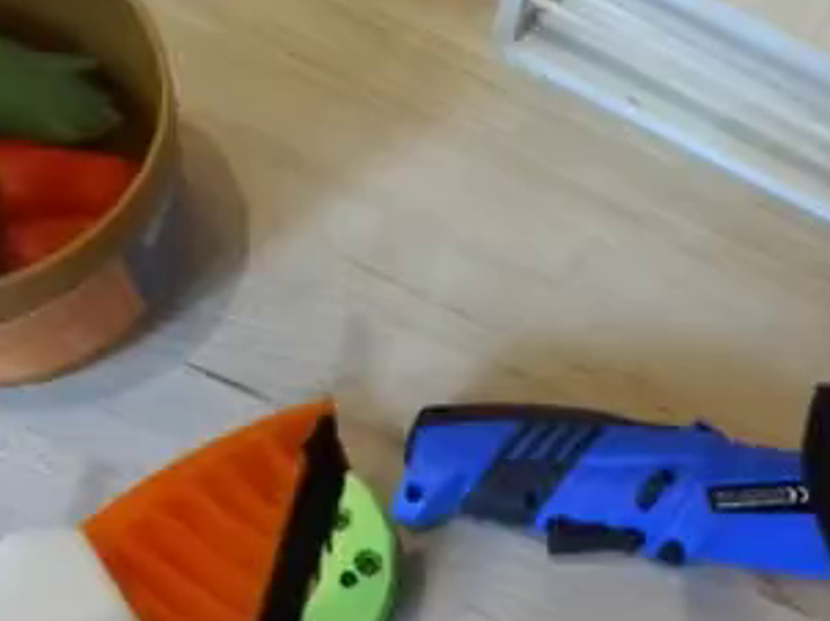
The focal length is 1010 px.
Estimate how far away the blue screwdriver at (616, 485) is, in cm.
37.5
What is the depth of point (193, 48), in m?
0.439
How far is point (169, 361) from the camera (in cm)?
38.5
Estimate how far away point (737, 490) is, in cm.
35.1
